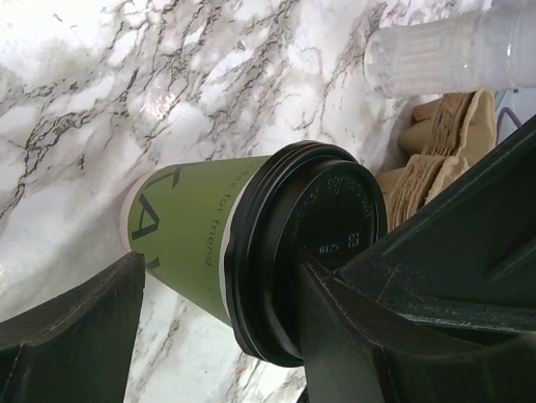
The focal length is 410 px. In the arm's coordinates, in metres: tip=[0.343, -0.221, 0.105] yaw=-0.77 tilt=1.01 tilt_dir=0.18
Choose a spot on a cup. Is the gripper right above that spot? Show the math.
Cup: at (221, 230)
Where the gripper would land: (216, 262)
Error right in the picture ≈ -0.001 m
Error up in the picture ≈ 0.012 m
Picture right, in the arm's axes = (cos(yaw), sin(yaw)) = (cos(-0.77), sin(-0.77)) = (0.718, -0.696)
Picture up, in the arm's axes = (-sin(yaw), cos(yaw)) = (0.696, 0.718)
Move = error right * picture right + error up * picture up = -0.001 * (0.718, -0.696) + 0.012 * (0.696, 0.718) = (0.008, 0.009) m
Target = tip + move = (0.343, -0.221) + (0.008, 0.009) = (0.351, -0.212) m
Distance to move = sqrt(0.008^2 + 0.009^2) = 0.012 m
Lined up (within 0.02 m)? 0.012 < 0.02, so yes
